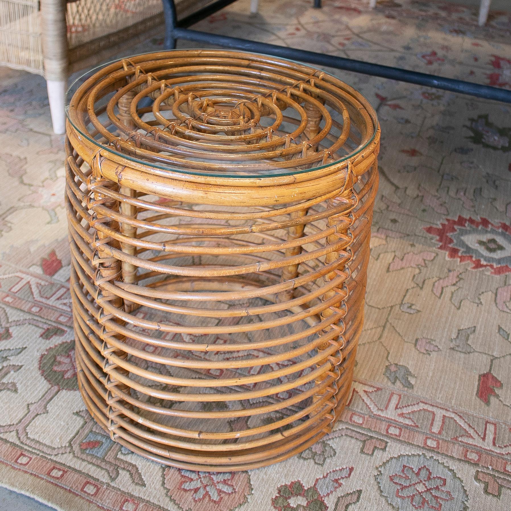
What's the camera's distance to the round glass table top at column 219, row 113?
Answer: 1.37 m.
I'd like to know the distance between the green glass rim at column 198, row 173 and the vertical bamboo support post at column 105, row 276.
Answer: 0.21 m.
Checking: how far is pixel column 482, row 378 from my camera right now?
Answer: 1.58 m.
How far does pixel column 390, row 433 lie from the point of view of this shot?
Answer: 1.47 m.
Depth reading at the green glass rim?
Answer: 1.16 m.
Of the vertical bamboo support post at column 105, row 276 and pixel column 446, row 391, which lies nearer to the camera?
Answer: The vertical bamboo support post at column 105, row 276.
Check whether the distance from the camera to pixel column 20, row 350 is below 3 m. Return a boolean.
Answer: True
